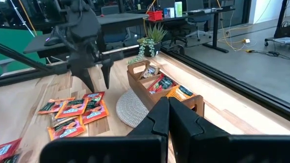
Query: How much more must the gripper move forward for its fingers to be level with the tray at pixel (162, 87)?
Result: Roughly 9.7 inches
